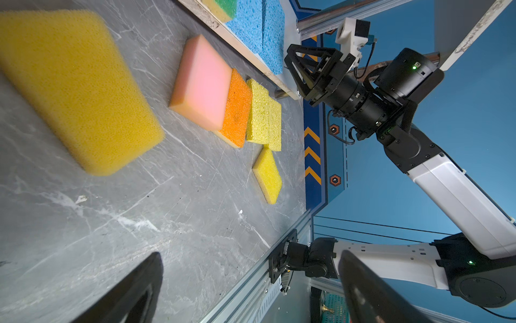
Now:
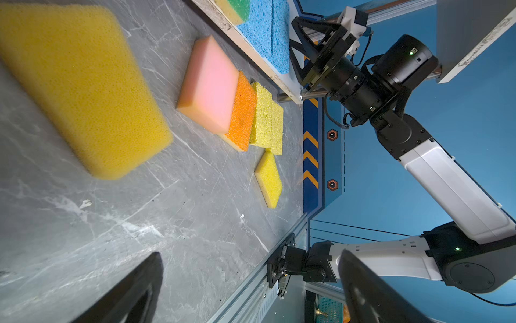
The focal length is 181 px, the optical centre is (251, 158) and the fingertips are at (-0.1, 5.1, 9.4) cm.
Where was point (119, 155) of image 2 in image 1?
[110, 152]
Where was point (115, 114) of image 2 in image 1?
[106, 112]
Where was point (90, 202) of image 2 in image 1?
[86, 197]
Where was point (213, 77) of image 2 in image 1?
[205, 75]
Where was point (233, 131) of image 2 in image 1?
[227, 128]
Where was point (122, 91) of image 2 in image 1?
[112, 91]
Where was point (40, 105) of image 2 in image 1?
[33, 106]
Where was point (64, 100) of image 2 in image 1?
[55, 100]
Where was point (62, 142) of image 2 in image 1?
[56, 141]
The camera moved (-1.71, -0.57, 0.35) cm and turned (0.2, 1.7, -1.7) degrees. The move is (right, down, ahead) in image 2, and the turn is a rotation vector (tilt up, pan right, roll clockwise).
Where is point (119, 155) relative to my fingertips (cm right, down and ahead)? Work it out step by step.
In image 1: (110, 152)
Lens distortion: small
Corrected for the turn = (110, 152) rotated by (-0.2, -1.7, 1.7) degrees = (101, 148)
Parallax in x = 101 - 119 = -18 px
Pixels from centre = 101 - 251 = -150 px
Depth = (focal length × move right - pixels from centre × move ahead) / parallax = (181 × (-1.71) - (-150) × 0.35) / (-18) = (-309.51 - (-52.5)) / (-18) = -257.01 / (-18) = 14.3 cm
Right of the camera = (x - centre x) × depth / focal length = (119 - 251) × 14.3 / 181 = -10.4 cm
Down from the camera = (y - centre y) × depth / focal length = (155 - 158) × 14.3 / 181 = -0.2 cm
Offset = (right, down, depth) - fingertips = (-10.4, -0.2, 14.3) - (-0.1, 5.1, 9.4) = (-10.3, -5.3, 4.9) cm
If I closed now, would that point be between the fingertips? no
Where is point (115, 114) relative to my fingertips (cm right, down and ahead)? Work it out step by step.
In image 1: (106, 112)
Lens distortion: small, but non-square pixels can throw off triangulation
Depth ≈ 14.6 cm
Right of the camera ≈ -10.9 cm
Down from the camera ≈ -3.3 cm
Offset = (right, down, depth) - fingertips = (-10.9, -3.3, 14.6) - (-0.1, 5.1, 9.4) = (-10.8, -8.4, 5.2) cm
If I closed now, would that point be between the fingertips? no
